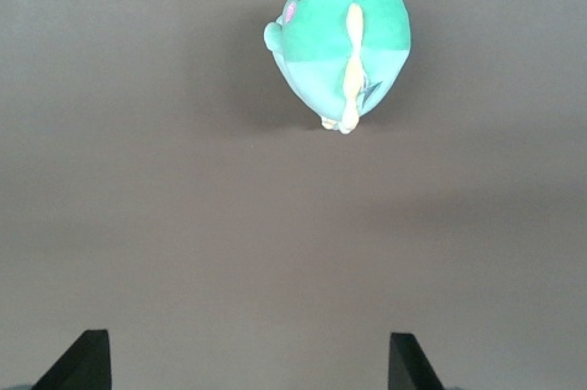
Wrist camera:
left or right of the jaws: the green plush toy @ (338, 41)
right

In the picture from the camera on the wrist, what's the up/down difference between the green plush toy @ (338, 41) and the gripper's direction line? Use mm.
up 133 mm

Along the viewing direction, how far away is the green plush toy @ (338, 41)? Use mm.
349 mm

